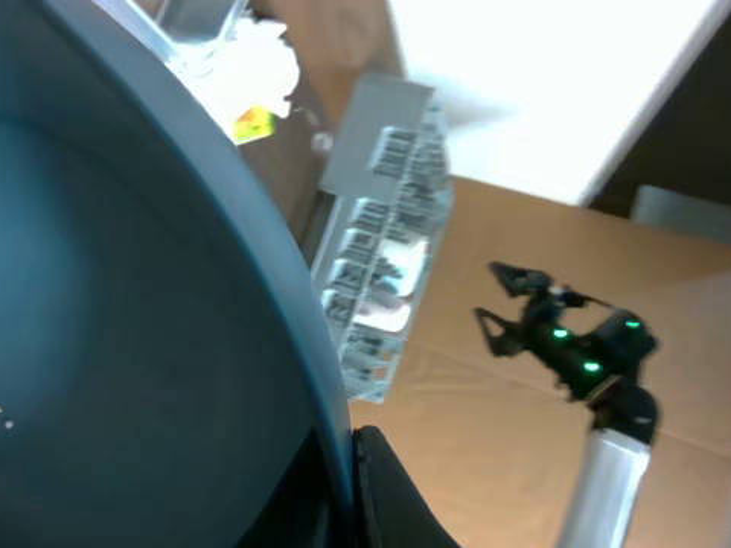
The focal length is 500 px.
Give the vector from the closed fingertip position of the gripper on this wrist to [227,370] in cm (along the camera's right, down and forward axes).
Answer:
(-2.6, -1.1, 2.0)

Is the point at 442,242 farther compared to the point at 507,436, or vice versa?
the point at 442,242

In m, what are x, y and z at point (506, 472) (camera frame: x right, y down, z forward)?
(0.294, 0.418, 1.052)

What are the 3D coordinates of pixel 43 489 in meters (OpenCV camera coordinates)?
(-0.095, 0.064, 0.140)

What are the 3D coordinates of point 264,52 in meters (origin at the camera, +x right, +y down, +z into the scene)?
(-0.077, -0.167, 0.369)

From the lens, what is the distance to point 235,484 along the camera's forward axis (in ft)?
0.416

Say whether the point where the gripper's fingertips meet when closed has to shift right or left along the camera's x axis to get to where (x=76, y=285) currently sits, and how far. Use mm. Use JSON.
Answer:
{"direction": "left", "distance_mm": 65}

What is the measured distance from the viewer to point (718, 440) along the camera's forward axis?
3.263ft

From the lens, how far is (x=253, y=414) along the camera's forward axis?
11.7 cm

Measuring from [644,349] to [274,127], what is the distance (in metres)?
0.537

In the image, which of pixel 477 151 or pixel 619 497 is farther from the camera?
pixel 477 151

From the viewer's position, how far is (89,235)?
11.1 centimetres

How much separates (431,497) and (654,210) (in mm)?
797

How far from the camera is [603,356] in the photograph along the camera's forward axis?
25.71 inches

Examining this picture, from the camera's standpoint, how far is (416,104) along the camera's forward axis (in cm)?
60.8

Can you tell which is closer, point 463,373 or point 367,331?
point 367,331

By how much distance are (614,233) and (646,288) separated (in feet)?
0.444

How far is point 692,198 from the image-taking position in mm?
1132

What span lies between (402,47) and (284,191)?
1.175 feet

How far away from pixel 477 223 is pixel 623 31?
60.4 cm

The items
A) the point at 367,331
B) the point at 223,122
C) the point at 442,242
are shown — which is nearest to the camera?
the point at 223,122

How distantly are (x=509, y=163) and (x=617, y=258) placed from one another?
1.056 ft

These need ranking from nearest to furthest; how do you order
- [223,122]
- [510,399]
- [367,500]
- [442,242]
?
[367,500], [223,122], [510,399], [442,242]

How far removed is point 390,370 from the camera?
104.0cm

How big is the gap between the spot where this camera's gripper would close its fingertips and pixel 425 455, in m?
1.063

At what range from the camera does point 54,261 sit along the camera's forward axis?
0.380 feet

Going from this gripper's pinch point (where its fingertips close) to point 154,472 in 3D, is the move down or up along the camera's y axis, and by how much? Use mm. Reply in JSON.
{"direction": "down", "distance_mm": 21}
